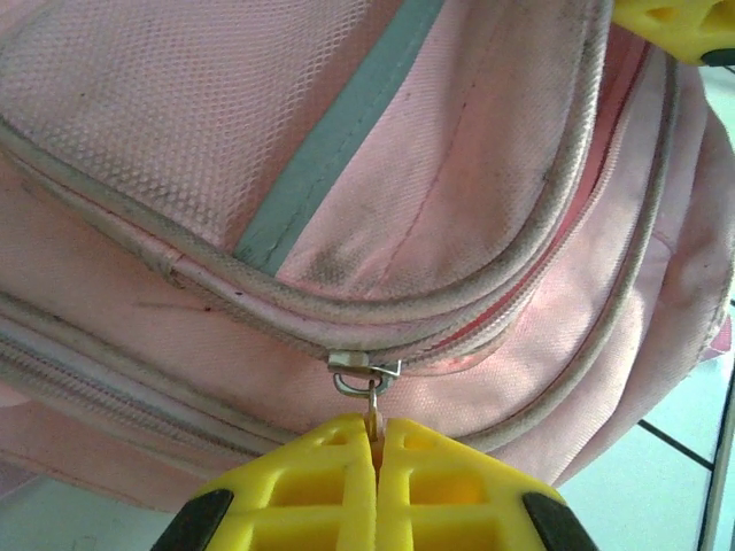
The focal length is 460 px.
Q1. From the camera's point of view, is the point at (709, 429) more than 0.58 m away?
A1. No.

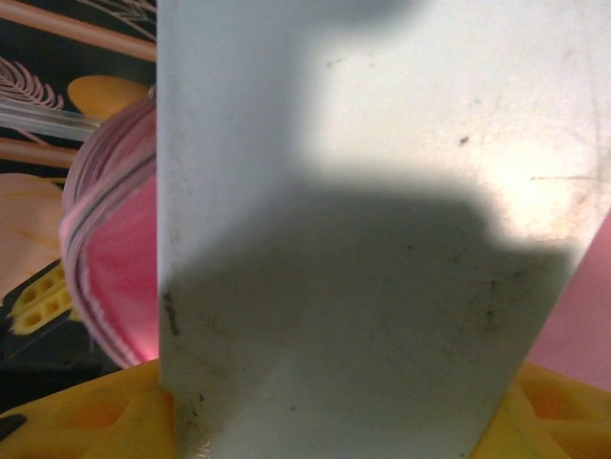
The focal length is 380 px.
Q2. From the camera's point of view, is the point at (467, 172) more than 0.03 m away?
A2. Yes.

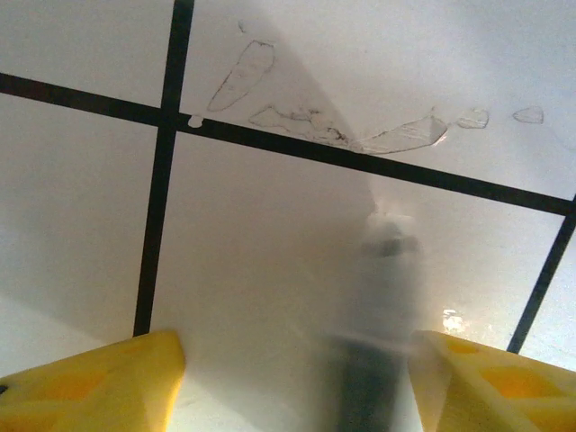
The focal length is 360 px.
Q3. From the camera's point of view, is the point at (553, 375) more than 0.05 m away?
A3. Yes.

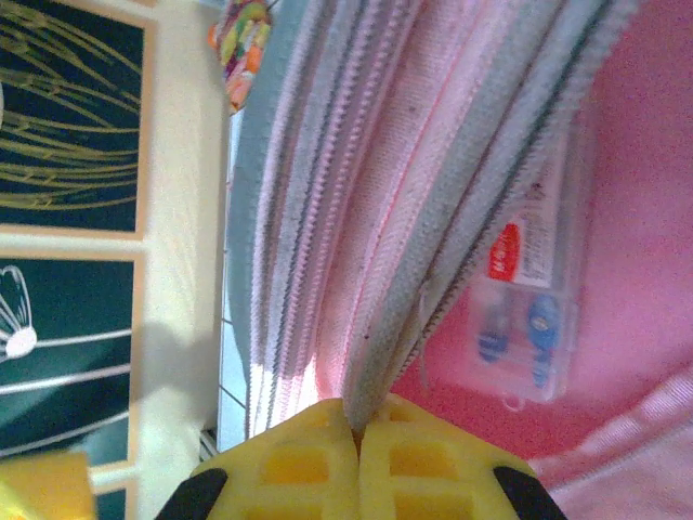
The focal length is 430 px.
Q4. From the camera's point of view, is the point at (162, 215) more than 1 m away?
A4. No.

